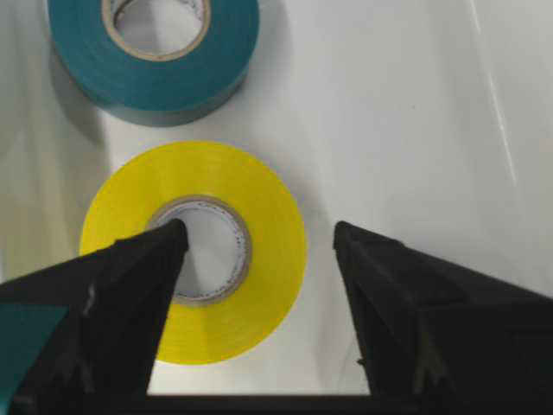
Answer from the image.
How far does the camera sit from pixel 41,388?
=> roughly 3.0 in
I want to know how far pixel 525,35 is from pixel 41,388.
=> roughly 8.8 in
Give me the depth of pixel 177,130.
=> roughly 8.3 in
Compute the depth of pixel 525,35 in camera coordinates.
=> roughly 8.9 in
How far is pixel 549,335 from me, looking through this camera?
=> roughly 3.2 in
How far off is pixel 491,139 from whoever took this picture?
=> roughly 9.2 in
Depth to pixel 525,183, please.
=> roughly 9.1 in
What's the z-distance of pixel 391,235 from the camera?
=> roughly 8.7 in
